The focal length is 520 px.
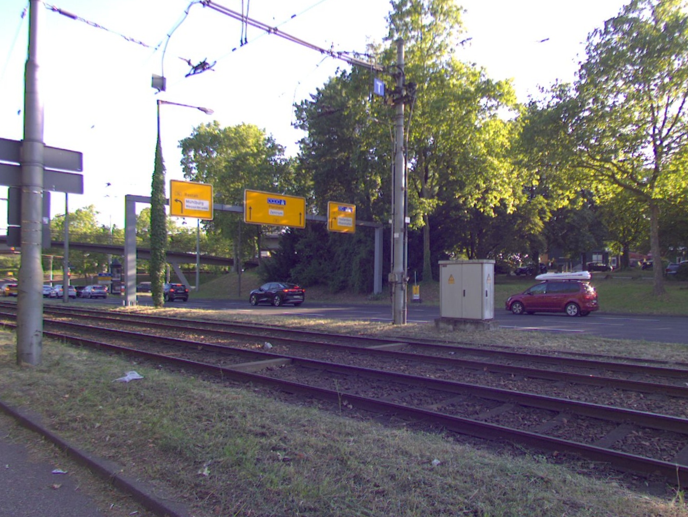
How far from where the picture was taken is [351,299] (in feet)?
140

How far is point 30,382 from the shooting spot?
7068mm

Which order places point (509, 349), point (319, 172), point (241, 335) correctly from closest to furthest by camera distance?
1. point (509, 349)
2. point (241, 335)
3. point (319, 172)

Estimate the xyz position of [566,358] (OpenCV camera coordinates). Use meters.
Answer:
(4.01, 1.74, 9.02)

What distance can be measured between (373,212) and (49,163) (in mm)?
37160

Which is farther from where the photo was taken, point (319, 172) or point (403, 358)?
point (319, 172)

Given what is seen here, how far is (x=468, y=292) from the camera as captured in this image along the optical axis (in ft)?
42.1

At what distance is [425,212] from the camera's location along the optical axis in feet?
120

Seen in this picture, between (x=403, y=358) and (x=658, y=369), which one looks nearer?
(x=658, y=369)

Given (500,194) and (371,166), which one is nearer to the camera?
(500,194)

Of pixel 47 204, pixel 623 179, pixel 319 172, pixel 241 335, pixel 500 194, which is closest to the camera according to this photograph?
pixel 47 204

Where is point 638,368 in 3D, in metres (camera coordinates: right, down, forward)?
(4.90, 1.76, 8.20)

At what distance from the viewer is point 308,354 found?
1134 centimetres

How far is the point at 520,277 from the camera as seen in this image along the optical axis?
181 feet

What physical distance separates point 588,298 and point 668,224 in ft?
58.0

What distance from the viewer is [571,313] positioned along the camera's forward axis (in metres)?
22.7

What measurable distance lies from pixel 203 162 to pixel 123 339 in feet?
195

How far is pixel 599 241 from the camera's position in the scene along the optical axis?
62660 millimetres

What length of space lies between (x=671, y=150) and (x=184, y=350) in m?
25.0

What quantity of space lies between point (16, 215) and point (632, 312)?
82.8ft

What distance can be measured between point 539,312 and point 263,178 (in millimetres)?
31542

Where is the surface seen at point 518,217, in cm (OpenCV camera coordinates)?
(1468, -330, 4260)

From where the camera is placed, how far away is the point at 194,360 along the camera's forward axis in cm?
1054
